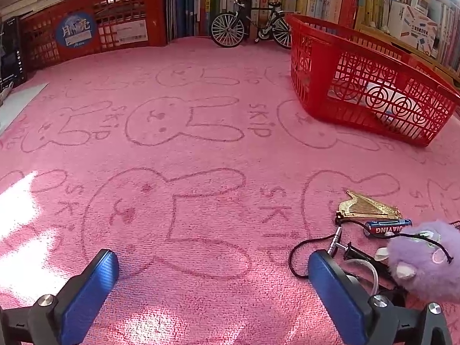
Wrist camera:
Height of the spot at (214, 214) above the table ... 0mm
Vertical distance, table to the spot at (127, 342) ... 0mm
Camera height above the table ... 113mm
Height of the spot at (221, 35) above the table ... 17mm
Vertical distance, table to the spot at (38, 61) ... 15mm
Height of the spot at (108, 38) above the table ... 26mm
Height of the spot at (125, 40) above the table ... 16mm
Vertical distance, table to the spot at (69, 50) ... 21mm
